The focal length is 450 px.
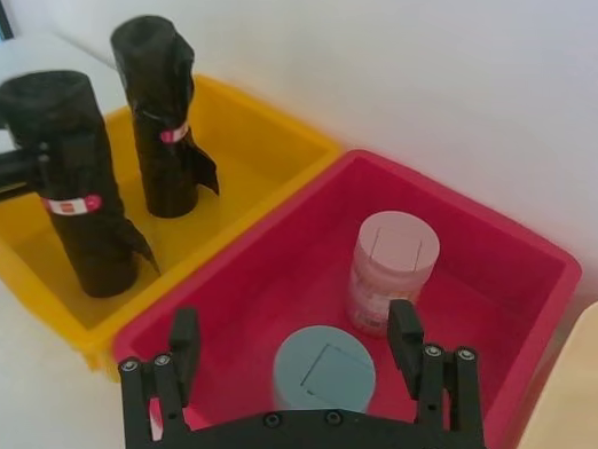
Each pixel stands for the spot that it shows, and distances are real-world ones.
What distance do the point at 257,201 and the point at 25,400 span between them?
0.229 metres

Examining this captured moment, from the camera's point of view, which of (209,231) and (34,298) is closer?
(34,298)

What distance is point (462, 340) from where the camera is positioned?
0.323 metres

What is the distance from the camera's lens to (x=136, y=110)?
0.304 meters

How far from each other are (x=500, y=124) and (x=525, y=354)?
0.471 feet

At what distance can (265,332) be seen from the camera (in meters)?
0.317

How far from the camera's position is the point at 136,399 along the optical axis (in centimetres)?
13.3

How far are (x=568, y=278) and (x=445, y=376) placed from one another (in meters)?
0.184

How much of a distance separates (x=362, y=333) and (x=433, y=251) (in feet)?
0.278

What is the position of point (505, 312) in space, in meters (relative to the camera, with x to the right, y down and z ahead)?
(0.152, 0.064, 0.338)

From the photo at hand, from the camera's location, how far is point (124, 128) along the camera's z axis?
1.238 feet

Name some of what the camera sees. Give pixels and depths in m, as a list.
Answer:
- pink-lidded jar (394,268): 0.264 m
- blue-grey-lidded jar (325,372): 0.214 m
- red bin (503,275): 0.326 m
- yellow bin (252,138): 0.409 m

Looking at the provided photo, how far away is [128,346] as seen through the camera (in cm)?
23.0

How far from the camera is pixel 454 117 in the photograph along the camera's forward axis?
12.31 inches

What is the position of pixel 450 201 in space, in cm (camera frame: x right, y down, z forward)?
(10.8, -1.7, 32.7)

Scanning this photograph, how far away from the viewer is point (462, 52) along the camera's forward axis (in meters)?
0.284

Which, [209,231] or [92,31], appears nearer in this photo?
[209,231]

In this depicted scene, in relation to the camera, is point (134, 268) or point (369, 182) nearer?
point (134, 268)
